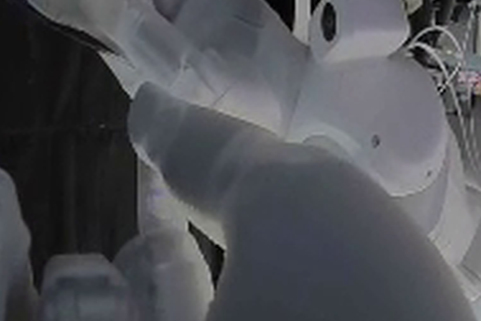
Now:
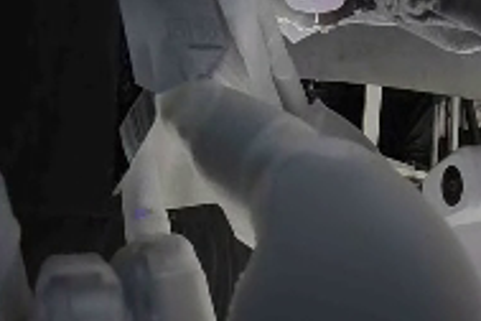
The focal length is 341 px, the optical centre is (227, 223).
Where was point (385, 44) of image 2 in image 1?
out of view
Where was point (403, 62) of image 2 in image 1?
out of view
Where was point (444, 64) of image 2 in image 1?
out of view
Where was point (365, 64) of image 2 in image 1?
out of view
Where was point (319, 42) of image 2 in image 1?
out of view
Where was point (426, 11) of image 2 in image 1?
out of view
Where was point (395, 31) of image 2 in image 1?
out of view
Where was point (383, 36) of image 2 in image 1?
out of view
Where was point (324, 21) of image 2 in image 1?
out of view
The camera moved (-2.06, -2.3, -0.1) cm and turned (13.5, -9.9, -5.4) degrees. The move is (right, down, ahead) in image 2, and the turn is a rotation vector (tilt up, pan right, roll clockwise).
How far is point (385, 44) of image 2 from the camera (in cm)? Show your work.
In image 1: out of view, so can't triangulate
Estimated depth: about 50.0 cm
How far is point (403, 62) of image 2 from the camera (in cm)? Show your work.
In image 1: out of view, so can't triangulate
Estimated depth: about 53.2 cm
